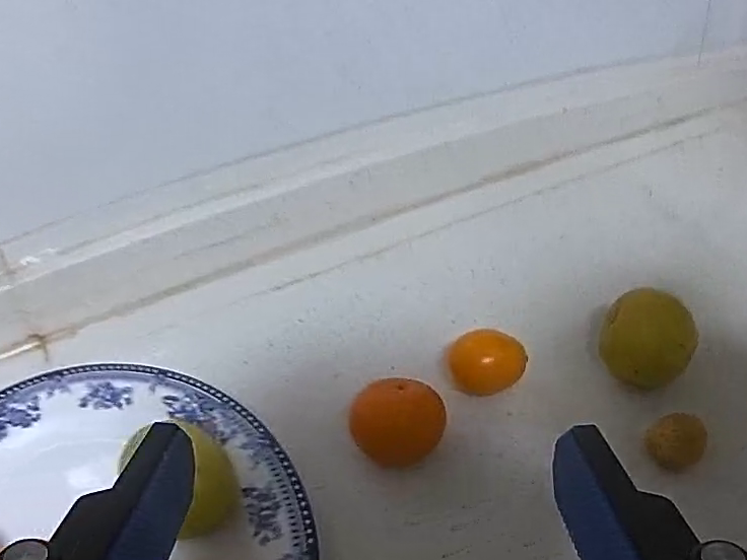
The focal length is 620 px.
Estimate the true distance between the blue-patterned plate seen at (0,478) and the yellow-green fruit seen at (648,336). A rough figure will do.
31 centimeters
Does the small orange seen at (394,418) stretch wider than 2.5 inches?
No
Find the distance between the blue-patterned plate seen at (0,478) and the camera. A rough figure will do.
25 centimeters
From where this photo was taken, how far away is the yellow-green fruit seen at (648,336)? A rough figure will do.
26 centimeters
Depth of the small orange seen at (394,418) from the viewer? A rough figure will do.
24 centimeters
